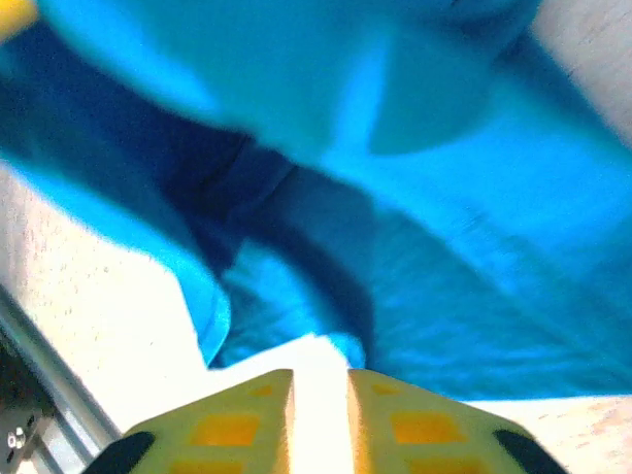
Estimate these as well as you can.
Does the spot at 499,194 appear deeper in the image than the spot at 66,438?
No.
Between the spot at 78,417 and the spot at 268,365, which is further from where the shot was taken?
The spot at 78,417 is deeper.
The spot at 302,227 and the spot at 144,445: which is further from the camera?
That's the spot at 302,227.
Give me the depth of the spot at 161,392.
Its depth is about 0.296 m.
